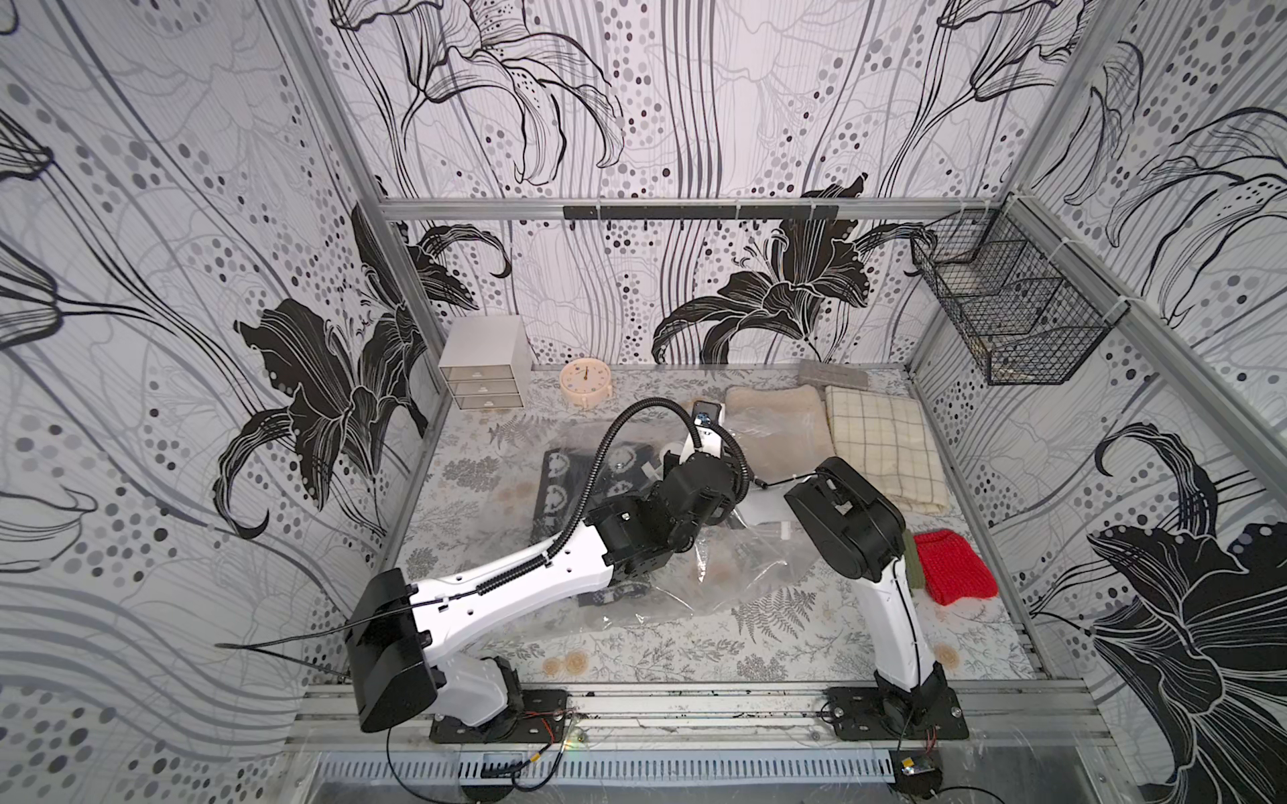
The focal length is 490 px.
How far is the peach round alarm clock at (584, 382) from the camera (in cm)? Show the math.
True span ~ 12.4 cm
Edge pixels: (558, 382), (610, 382)
Span in pixels = 610 - 558 = 52 px
Depth = focal length * true span / span in pixels = 490 * 12.4 / 52 = 116.8 cm
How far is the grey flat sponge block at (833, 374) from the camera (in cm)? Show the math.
True span ~ 16.9 cm
Edge pixels: (798, 371), (868, 378)
Span in pixels = sqrt((868 - 798)**2 + (378 - 371)**2) = 70 px
Depth = focal length * true span / span in pixels = 490 * 16.9 / 70 = 118.3 cm
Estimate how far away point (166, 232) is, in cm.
54.5
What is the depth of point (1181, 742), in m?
0.628
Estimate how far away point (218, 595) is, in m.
0.626
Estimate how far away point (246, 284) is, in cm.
65.3
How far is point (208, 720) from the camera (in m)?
0.624
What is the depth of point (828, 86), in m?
0.800
